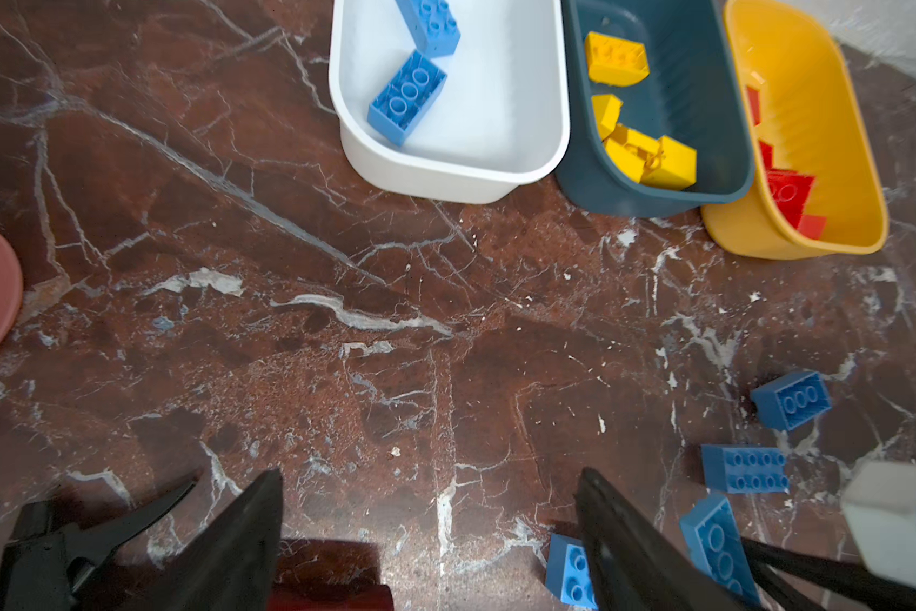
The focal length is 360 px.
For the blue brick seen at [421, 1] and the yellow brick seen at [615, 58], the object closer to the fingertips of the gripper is the blue brick.
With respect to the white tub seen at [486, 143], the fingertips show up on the left side of the frame.
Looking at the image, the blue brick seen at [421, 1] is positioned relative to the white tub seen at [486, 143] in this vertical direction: up.
